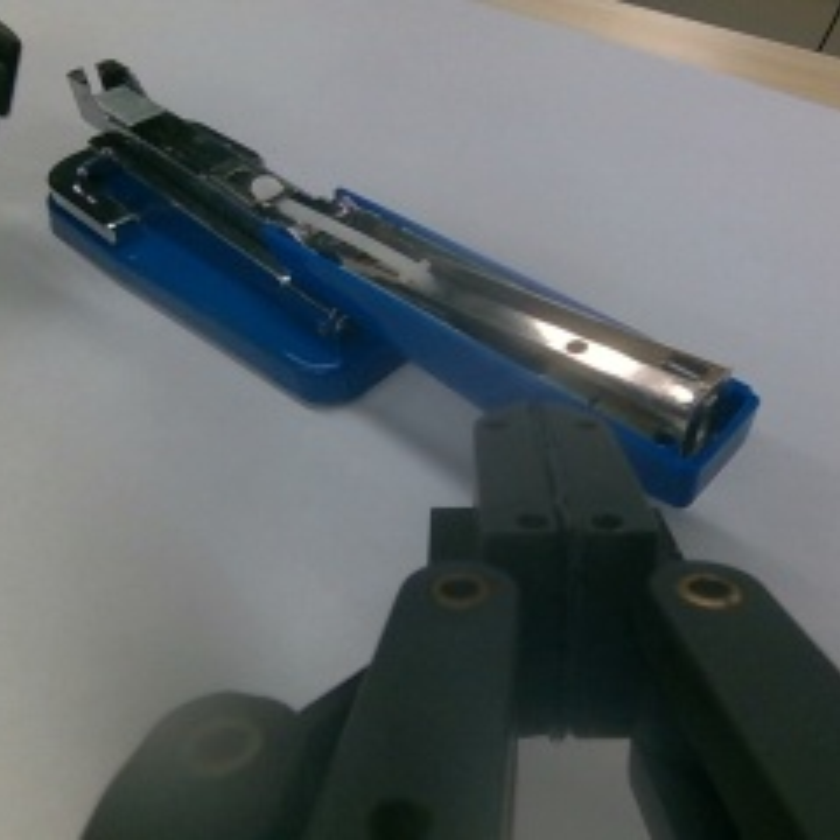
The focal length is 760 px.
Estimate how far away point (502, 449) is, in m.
0.089
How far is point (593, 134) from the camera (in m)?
0.270
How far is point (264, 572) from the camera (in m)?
0.150
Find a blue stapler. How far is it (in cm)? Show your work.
Position in the image: (327, 288)
Endpoints: (335, 399), (421, 227)
Size in pixels = sqrt((421 - 335)^2 + (399 - 227)^2) = 192 px
Actual size: about 4.4 cm
Depth = focal length * actual size / size in pixels = 760 * 4.4 / 192 = 17.4 cm
